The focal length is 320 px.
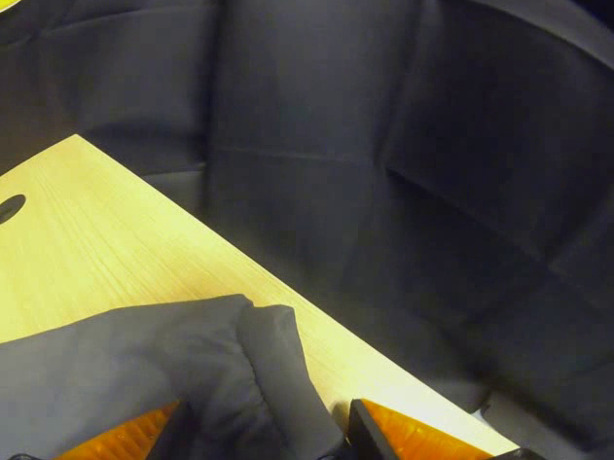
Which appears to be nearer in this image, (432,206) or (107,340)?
(107,340)

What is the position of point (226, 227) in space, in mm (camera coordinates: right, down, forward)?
(-176, -10, 669)

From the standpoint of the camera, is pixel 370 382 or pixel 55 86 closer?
pixel 370 382

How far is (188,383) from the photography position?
0.14 meters

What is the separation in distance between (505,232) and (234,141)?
50.7 centimetres

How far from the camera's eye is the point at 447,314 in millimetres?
525

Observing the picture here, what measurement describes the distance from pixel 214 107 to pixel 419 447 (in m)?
0.64

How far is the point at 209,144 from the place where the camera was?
0.60m

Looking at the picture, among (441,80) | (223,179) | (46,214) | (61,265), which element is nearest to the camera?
(61,265)

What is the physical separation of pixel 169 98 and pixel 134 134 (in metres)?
0.10

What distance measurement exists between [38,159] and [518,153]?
708 millimetres

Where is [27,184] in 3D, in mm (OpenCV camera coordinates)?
(-381, -96, 303)

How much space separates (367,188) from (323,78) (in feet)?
0.71

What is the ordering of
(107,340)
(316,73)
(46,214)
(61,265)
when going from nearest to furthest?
(107,340), (61,265), (46,214), (316,73)

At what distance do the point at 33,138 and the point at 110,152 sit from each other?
169mm

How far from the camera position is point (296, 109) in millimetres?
499

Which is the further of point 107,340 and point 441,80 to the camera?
point 441,80

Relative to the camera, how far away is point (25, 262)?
211 millimetres

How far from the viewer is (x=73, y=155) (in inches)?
14.17

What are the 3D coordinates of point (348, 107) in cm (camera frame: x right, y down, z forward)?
(7.0, -22.0, 45.6)

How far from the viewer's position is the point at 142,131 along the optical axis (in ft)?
1.68

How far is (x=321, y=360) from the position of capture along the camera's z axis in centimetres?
17.5

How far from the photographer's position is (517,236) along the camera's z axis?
393 millimetres
